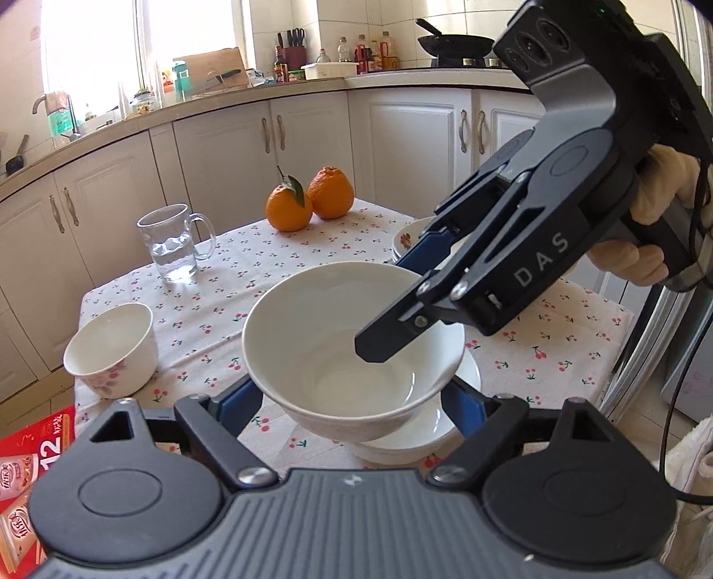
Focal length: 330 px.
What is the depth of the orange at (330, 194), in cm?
56.9
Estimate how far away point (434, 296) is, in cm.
10.8
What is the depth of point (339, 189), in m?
0.542
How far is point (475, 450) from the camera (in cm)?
6.7
